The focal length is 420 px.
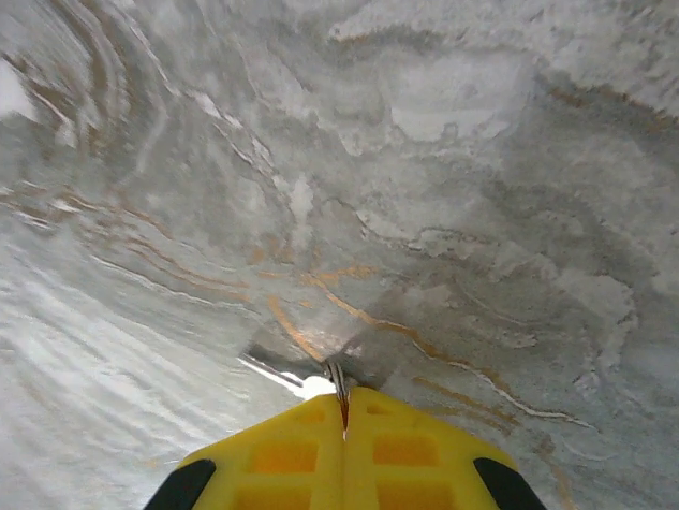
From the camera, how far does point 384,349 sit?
0.306 ft

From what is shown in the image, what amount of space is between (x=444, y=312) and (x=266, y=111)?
5.7 centimetres

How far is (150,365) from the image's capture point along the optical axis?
0.130 m

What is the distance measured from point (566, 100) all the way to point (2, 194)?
0.168m

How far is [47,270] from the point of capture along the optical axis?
14.1 centimetres

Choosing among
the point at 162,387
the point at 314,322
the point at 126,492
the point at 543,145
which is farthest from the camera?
the point at 126,492

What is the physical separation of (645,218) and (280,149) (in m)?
0.069

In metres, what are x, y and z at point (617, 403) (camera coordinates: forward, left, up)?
(0.075, -0.051, -0.027)

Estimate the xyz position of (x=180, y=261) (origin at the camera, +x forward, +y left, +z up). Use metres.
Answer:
(0.113, 0.043, -0.002)

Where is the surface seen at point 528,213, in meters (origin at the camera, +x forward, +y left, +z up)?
(0.074, -0.033, 0.007)

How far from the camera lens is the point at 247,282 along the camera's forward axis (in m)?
0.105

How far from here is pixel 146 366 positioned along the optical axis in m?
0.131

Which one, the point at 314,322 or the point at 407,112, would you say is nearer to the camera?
the point at 407,112

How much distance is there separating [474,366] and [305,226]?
0.047m

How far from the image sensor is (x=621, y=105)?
0.064m

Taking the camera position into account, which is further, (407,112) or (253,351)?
(253,351)

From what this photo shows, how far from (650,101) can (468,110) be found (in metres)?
0.027

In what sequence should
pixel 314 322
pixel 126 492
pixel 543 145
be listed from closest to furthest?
pixel 543 145 < pixel 314 322 < pixel 126 492

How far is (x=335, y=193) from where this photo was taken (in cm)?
8.9

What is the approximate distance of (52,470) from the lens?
0.175 metres

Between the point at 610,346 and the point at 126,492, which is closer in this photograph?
the point at 610,346

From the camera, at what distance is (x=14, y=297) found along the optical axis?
154mm

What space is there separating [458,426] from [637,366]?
36 millimetres
